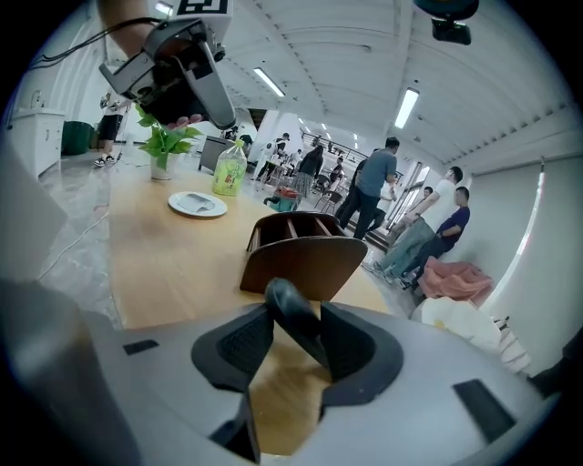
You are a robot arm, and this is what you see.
Distance between the organizer located at (305, 254) and the point at (389, 258) please
Report lengths in inches. Return JSON.
Answer: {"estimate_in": 69.9}
Which of the organizer located at (305, 254) and the point located at (296, 319) is at the front, depth-wise? Return JSON.
Answer: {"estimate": "point located at (296, 319)"}
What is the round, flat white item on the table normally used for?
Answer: Serving or holding food
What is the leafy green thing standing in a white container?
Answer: A potted plant
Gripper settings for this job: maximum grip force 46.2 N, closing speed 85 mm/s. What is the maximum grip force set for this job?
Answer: 46.2 N
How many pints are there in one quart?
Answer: Two pints
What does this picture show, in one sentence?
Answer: A wide-angle view past a gripper's dark jaws shows a wooden table holding a brown compartmented holder, a plate, a bottle and a potted plant, with several people standing in a large white room.
